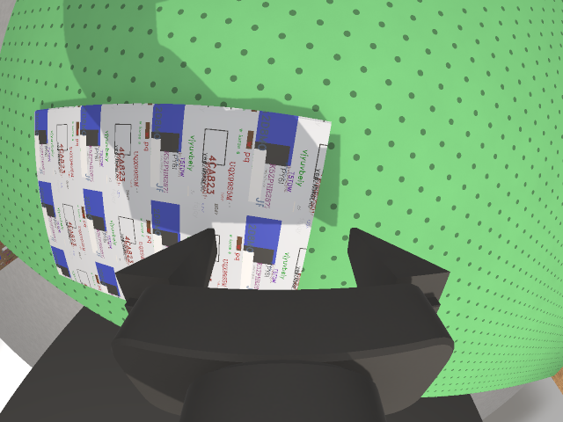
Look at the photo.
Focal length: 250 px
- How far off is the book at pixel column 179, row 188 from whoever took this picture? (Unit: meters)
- 0.152 meters.
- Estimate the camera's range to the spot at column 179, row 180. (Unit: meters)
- 0.151 meters or so.
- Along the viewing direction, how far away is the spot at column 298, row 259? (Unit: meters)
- 0.167 meters from the camera.
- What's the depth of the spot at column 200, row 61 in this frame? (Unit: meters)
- The spot at column 200, row 61 sits about 0.137 meters away.
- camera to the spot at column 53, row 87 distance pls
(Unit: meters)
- It's 0.138 meters away.
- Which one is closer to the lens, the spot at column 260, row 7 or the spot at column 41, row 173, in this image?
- That's the spot at column 260, row 7.
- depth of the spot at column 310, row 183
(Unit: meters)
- 0.148 meters, roughly.
